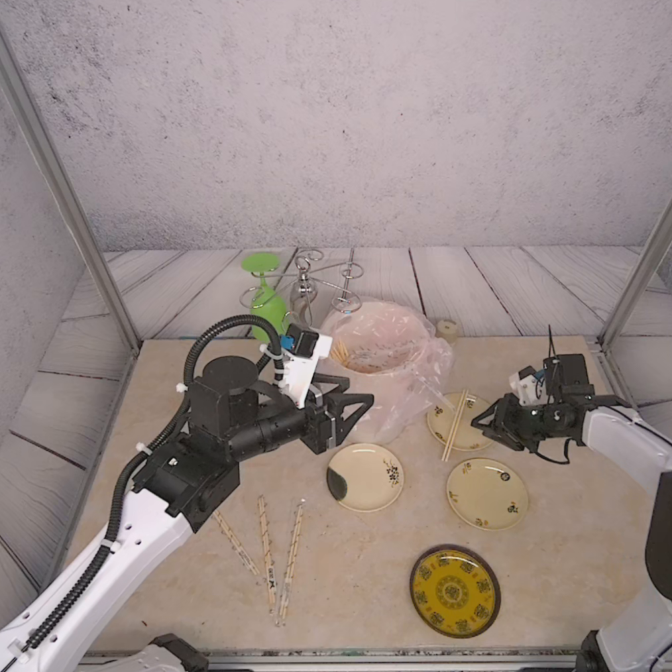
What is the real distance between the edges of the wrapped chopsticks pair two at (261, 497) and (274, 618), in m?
0.212
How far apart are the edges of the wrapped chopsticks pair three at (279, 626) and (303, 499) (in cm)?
22.3
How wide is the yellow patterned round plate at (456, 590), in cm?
15.0
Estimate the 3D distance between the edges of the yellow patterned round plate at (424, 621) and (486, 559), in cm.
15.1
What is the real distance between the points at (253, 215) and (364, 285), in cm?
29.4
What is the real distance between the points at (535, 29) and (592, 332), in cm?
72.2
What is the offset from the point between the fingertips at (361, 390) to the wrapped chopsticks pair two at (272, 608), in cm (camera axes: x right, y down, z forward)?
-14.1, 36.6, 17.2
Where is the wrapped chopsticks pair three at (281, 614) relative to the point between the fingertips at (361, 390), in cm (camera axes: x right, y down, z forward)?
-12.6, 37.4, 16.6
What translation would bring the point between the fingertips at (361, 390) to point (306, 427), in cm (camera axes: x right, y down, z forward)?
-6.8, 4.2, -6.5
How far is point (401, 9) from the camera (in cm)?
76.2
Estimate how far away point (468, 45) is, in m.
0.799
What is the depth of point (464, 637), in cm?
79.1
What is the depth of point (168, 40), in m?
0.790
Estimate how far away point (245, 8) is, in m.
0.761
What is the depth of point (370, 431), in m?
0.856
